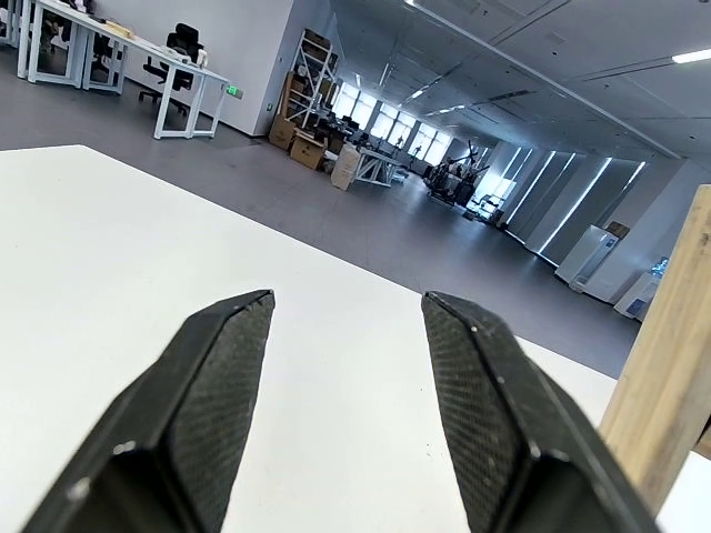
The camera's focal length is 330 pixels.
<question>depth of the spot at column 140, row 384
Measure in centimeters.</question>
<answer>Depth: 5.7 cm.</answer>
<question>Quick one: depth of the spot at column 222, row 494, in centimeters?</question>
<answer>6.7 cm or so.</answer>
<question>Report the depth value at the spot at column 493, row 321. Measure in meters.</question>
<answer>The camera is 0.072 m from the spot at column 493, row 321.</answer>
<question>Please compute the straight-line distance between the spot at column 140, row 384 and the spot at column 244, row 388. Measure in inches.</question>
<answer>approx 0.9 in</answer>
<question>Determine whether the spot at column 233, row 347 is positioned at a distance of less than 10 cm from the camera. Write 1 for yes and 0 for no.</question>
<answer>1</answer>
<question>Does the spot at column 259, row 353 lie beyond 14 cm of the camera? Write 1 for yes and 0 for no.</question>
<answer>0</answer>
